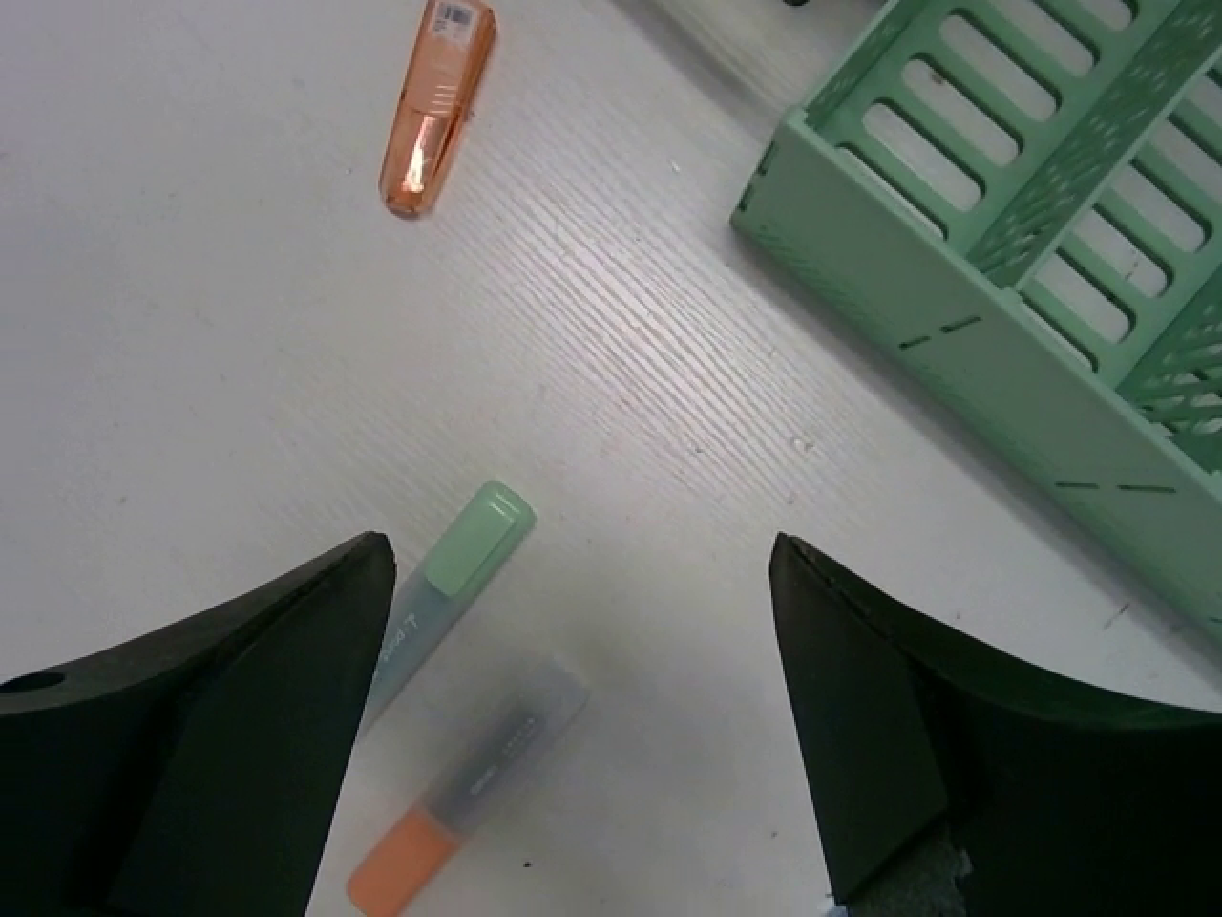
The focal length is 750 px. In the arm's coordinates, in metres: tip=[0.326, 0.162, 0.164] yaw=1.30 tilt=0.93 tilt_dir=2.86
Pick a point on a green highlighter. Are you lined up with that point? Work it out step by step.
Green highlighter: pixel (493, 524)
Going straight down, the gripper lands at: (590, 529)
Error right in the picture ≈ -0.037 m
Error up in the picture ≈ 0.001 m
Picture right, in the arm's axes = (cos(yaw), sin(yaw)) = (cos(1.30), sin(1.30)) = (0.267, 0.964)
Picture up, in the arm's axes = (-sin(yaw), cos(yaw)) = (-0.964, 0.267)
Move = error right * picture right + error up * picture up = -0.037 * (0.267, 0.964) + 0.001 * (-0.964, 0.267) = (-0.011, -0.035) m
New position = tip + move = (0.326, 0.162) + (-0.011, -0.035) = (0.315, 0.127) m
Distance to move = sqrt((-0.011)^2 + (-0.035)^2) = 0.037 m
Lined up (within 0.02 m)? 0.037 >= 0.02, so no
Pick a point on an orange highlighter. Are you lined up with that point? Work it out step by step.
Orange highlighter: pixel (413, 851)
Going straight down, the gripper lands at: (590, 529)
Error right in the picture ≈ -0.066 m
Error up in the picture ≈ -0.123 m
Picture right, in the arm's axes = (cos(yaw), sin(yaw)) = (cos(1.30), sin(1.30)) = (0.267, 0.964)
Picture up, in the arm's axes = (-sin(yaw), cos(yaw)) = (-0.964, 0.267)
Move = error right * picture right + error up * picture up = -0.066 * (0.267, 0.964) + (-0.123) * (-0.964, 0.267) = (0.101, -0.096) m
New position = tip + move = (0.326, 0.162) + (0.101, -0.096) = (0.427, 0.066) m
Distance to move = sqrt(0.101^2 + (-0.096)^2) = 0.139 m
Lined up (within 0.02 m)? 0.139 >= 0.02, so no
